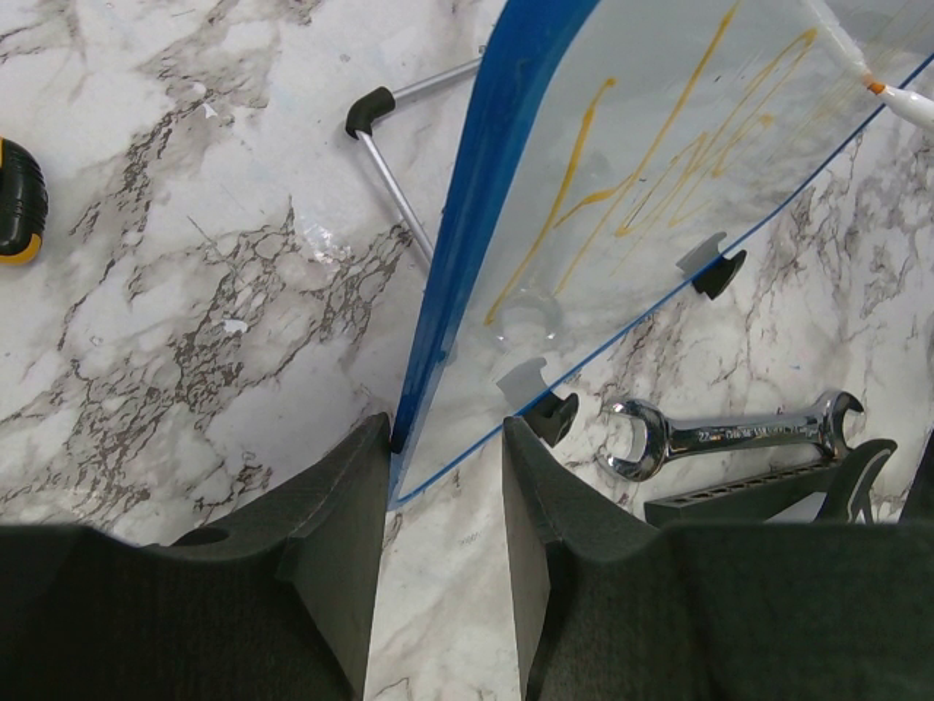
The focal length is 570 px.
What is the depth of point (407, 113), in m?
0.263
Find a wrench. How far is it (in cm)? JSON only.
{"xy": [819, 424], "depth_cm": 36.1}
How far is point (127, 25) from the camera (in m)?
0.215
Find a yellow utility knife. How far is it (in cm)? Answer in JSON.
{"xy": [24, 200], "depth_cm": 18.1}
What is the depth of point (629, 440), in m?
0.299
